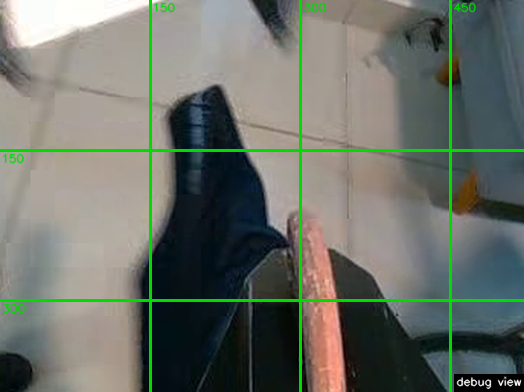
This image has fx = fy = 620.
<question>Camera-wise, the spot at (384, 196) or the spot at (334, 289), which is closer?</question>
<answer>the spot at (334, 289)</answer>
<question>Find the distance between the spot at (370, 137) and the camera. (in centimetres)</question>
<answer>117.9 cm</answer>
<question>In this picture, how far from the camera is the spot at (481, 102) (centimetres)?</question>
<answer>99.0 cm</answer>
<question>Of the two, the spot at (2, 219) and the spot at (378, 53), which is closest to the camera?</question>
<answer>the spot at (2, 219)</answer>
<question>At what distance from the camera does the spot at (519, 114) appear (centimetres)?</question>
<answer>87.8 cm</answer>
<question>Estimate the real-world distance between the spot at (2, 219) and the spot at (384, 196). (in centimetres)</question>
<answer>64.5 cm</answer>
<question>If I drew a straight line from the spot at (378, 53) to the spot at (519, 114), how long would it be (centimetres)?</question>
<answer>47.4 cm</answer>
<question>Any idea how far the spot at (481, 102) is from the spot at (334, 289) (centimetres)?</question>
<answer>98.9 cm</answer>
